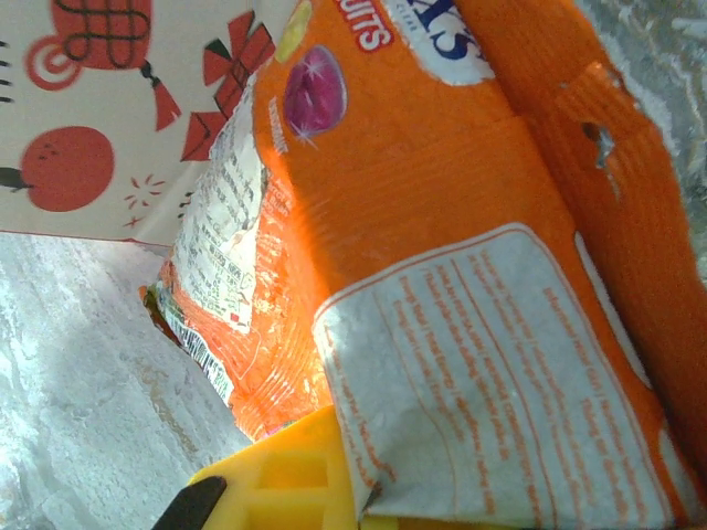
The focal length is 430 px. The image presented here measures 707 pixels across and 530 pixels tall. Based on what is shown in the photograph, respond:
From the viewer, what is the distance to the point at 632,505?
0.159 ft

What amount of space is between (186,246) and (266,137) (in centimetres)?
5.2

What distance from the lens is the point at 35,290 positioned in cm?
31.1

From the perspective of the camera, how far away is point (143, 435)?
27.6 centimetres

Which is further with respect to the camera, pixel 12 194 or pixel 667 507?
pixel 12 194

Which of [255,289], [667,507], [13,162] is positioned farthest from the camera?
[13,162]

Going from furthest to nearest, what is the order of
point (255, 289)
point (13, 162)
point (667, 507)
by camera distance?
1. point (13, 162)
2. point (255, 289)
3. point (667, 507)

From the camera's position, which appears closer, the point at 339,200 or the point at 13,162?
the point at 339,200

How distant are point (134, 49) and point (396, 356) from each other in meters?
0.157

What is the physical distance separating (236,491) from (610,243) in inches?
2.39

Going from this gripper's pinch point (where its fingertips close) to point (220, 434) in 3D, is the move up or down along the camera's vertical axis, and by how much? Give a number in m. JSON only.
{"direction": "down", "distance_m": 0.066}

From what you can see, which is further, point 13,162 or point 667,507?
point 13,162

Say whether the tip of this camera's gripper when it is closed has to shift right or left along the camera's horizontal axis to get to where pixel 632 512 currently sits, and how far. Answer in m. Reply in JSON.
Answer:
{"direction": "right", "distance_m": 0.030}

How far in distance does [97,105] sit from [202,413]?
0.184 metres

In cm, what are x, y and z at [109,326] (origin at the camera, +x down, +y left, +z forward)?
(4.1, 16.5, 28.8)

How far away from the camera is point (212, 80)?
0.192 metres

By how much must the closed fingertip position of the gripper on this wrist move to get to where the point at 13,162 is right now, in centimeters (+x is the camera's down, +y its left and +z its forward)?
(-7.0, 11.5, 4.9)

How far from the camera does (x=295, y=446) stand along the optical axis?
0.236 ft

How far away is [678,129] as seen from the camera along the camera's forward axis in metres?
0.193

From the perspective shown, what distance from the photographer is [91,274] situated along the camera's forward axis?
0.968 ft

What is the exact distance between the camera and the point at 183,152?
0.663ft

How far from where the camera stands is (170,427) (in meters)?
0.270

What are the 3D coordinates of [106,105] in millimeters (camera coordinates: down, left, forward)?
(-59, 91, 156)

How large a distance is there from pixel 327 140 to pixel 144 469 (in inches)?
11.37

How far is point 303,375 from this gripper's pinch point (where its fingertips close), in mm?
17

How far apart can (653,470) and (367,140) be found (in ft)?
0.181

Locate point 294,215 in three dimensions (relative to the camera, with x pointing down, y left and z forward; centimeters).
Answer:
(-0.8, 0.9, 6.6)
